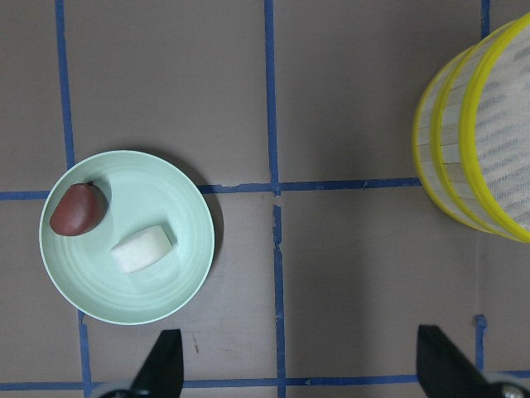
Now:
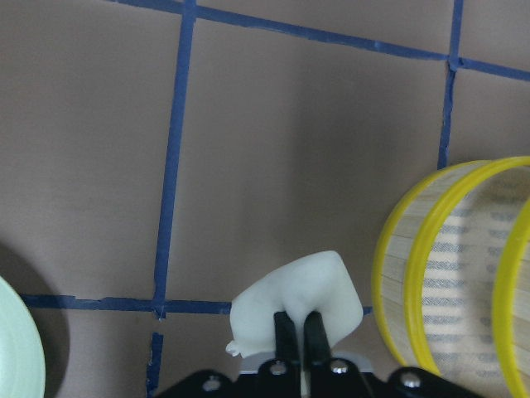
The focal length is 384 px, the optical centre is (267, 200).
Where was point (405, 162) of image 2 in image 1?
[449, 58]
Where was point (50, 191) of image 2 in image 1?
[198, 119]
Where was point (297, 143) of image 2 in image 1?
[359, 58]
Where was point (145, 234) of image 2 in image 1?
[259, 139]
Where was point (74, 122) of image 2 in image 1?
[205, 71]
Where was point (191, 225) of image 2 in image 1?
[289, 130]
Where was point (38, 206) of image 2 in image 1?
[192, 130]
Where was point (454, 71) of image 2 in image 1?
out of view
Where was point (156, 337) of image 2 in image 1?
[277, 208]
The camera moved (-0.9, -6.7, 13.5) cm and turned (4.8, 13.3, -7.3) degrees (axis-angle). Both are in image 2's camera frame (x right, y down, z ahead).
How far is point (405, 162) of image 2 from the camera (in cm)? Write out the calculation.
In image 1: (449, 58)
Lens distortion: small
With the camera's turn undone = (449, 58) rotated by (-4.8, -13.3, 7.3) degrees = (359, 119)
Disparity in x = 359 - 405 = -46 px
Pixels from centre = 359 - 267 = 92 px
Depth = (focal length * move right - pixels from centre * move ahead) / disparity = (384 * (-0.9) - 92 * 13.5) / (-46) = (-345.6 - 1242) / (-46) = -1587.6 / (-46) = 34.5 cm
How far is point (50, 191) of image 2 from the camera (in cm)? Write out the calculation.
In image 1: (198, 119)
Lens distortion: small
With the camera's turn undone = (198, 119) rotated by (-4.8, -13.3, 7.3) degrees = (112, 133)
Disparity in x = 112 - 50 = 62 px
Pixels from centre = 112 - 267 = -155 px
Depth = (focal length * move right - pixels from centre * move ahead) / disparity = (384 * (-0.9) - (-155) * 13.5) / 62 = (-345.6 - (-2092.5)) / 62 = 1746.9 / 62 = 28.2 cm
